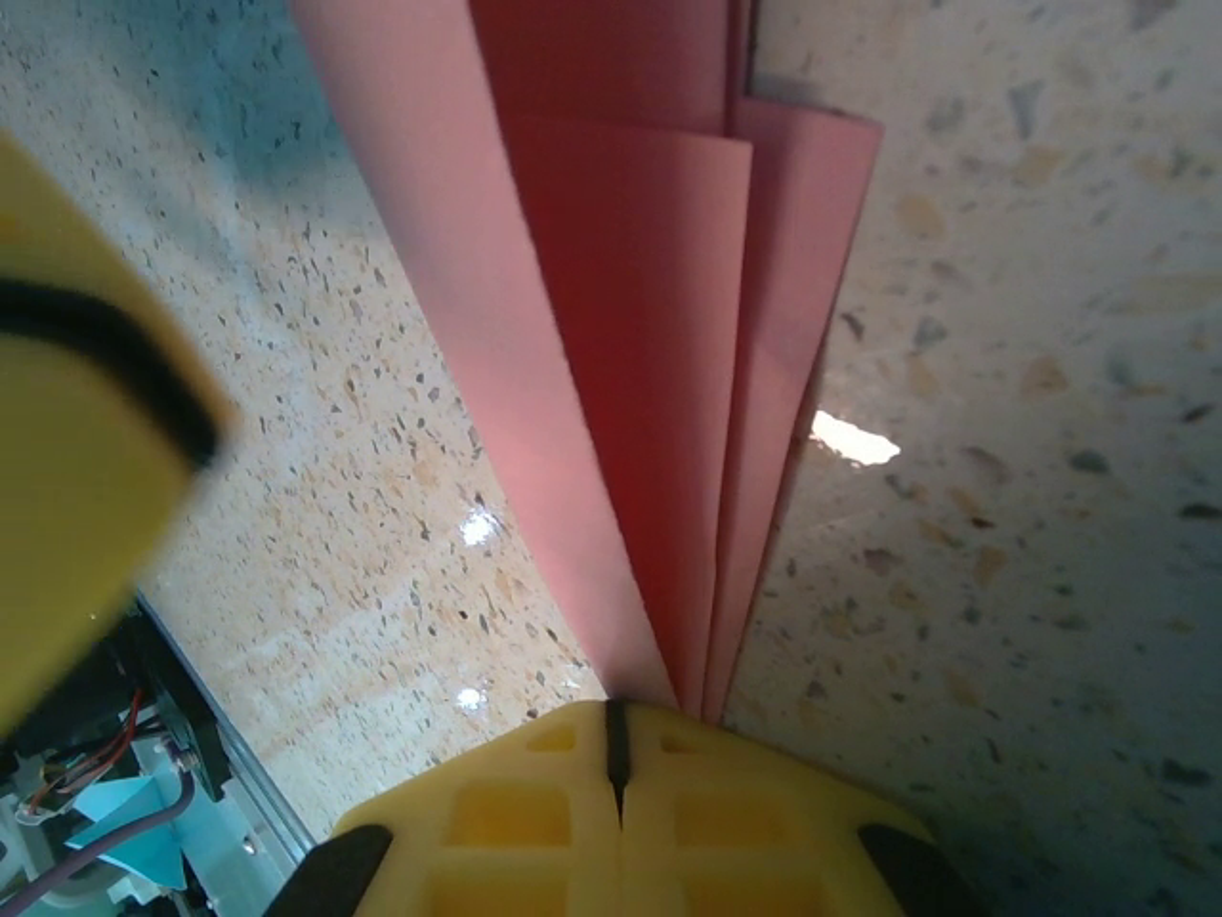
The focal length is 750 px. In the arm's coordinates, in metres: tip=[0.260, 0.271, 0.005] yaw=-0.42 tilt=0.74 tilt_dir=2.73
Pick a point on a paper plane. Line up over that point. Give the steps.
Paper plane: at (631, 287)
Where the gripper would land: (636, 734)
Offset right in the picture ≈ 0.005 m
Offset up in the picture ≈ 0.058 m
Picture right, in the arm's axes = (cos(yaw), sin(yaw)) = (cos(-0.42), sin(-0.42)) = (0.913, -0.408)
Picture up, in the arm's axes = (-sin(yaw), cos(yaw)) = (0.408, 0.913)
Move = offset right × picture right + offset up × picture up = 0.005 × (0.913, -0.408) + 0.058 × (0.408, 0.913) = (0.028, 0.051) m
New position = tip + move = (0.260, 0.271) + (0.028, 0.051) = (0.288, 0.322) m
Length of the move = √(0.028² + 0.051²) = 0.058 m
Already lined up (within 0.02 m)? 0.058 ≥ 0.02, so no
